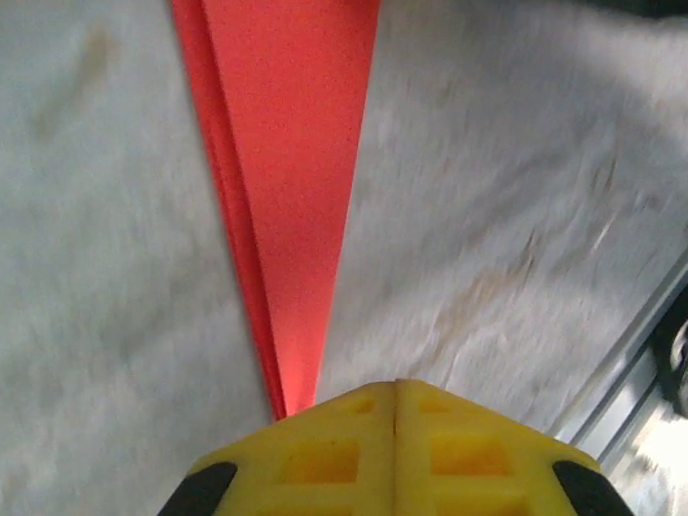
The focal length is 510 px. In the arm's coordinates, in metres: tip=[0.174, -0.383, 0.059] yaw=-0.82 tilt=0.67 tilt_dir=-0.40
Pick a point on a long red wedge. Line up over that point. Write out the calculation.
Long red wedge: at (287, 102)
Going straight down, the gripper lands at: (288, 332)
Gap right in the image ≈ 0.002 m
Gap up in the image ≈ 0.056 m
Image right, in the arm's axes = (cos(yaw), sin(yaw)) = (cos(-0.82), sin(-0.82)) = (0.682, -0.731)
Image up, in the arm's axes = (-sin(yaw), cos(yaw)) = (0.731, 0.682)
Move = gap right × image right + gap up × image up = 0.002 × (0.682, -0.731) + 0.056 × (0.731, 0.682) = (0.042, 0.037) m
New position = tip + move = (0.174, -0.383) + (0.042, 0.037) = (0.216, -0.346) m
Distance to move = √(0.042² + 0.037²) = 0.056 m
Lined up already (within 0.02 m)? 0.056 ≥ 0.02, so no
